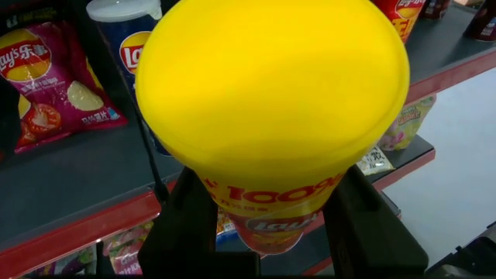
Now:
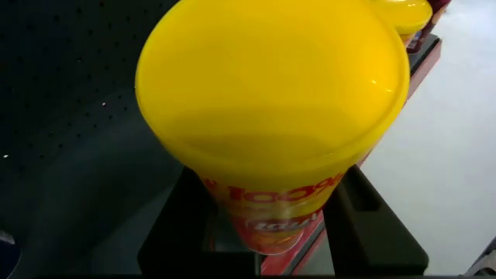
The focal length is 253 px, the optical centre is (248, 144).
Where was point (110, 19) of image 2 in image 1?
out of view
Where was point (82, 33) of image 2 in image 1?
out of view
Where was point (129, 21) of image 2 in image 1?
out of view
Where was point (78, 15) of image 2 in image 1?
out of view
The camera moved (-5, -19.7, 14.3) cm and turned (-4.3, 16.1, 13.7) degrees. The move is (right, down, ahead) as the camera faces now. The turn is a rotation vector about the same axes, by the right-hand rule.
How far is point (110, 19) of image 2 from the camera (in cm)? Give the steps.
Match in image 1: out of view, so can't triangulate
Depth ≈ 31.2 cm
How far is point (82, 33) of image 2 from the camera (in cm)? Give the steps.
Match in image 1: out of view, so can't triangulate
Depth ≈ 29.8 cm
